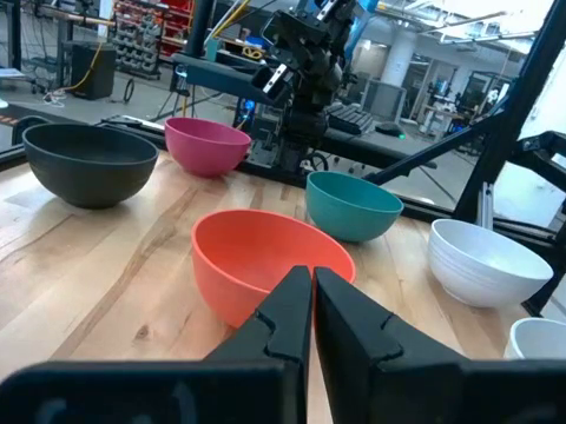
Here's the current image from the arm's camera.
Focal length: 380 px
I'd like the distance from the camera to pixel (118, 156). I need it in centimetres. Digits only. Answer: 52.6
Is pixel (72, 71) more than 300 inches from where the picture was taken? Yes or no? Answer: No
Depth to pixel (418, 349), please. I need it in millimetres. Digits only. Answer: 61
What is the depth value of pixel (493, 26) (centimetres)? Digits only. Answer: 407.8
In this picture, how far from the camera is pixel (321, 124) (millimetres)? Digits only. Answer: 682
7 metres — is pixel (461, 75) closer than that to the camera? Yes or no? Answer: Yes
